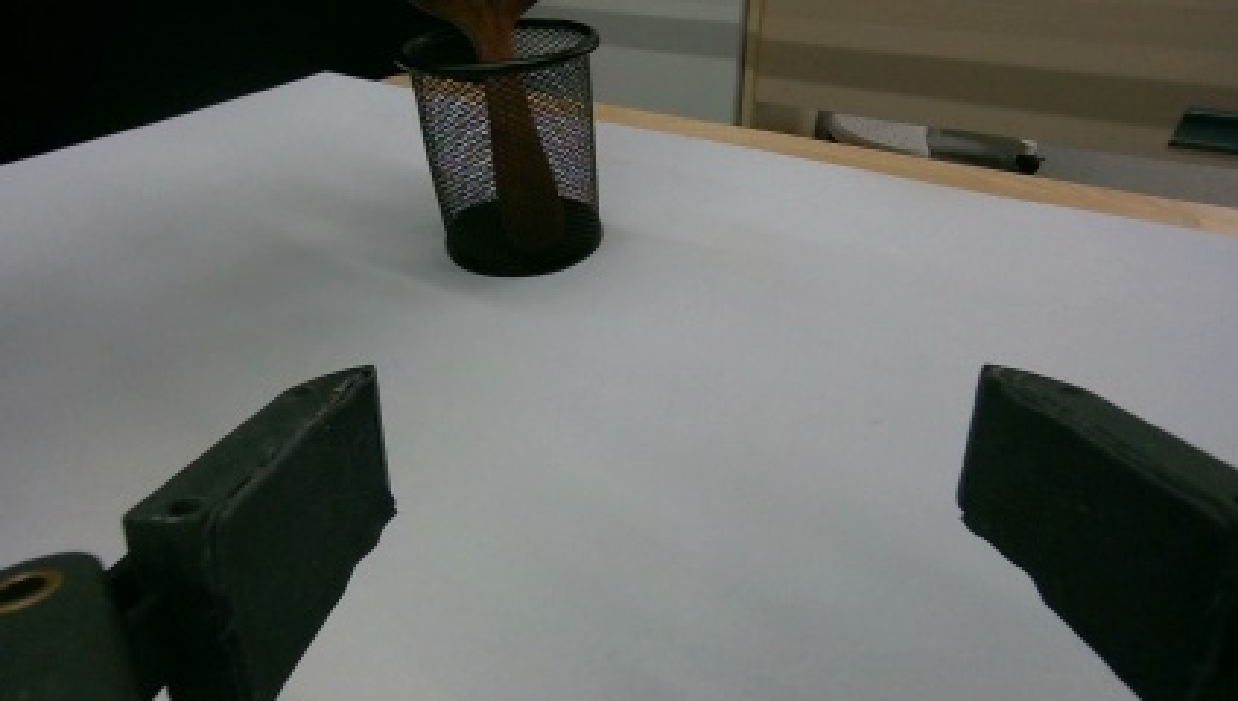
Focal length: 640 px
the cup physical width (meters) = 0.08
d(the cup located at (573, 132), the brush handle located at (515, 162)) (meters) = 0.03
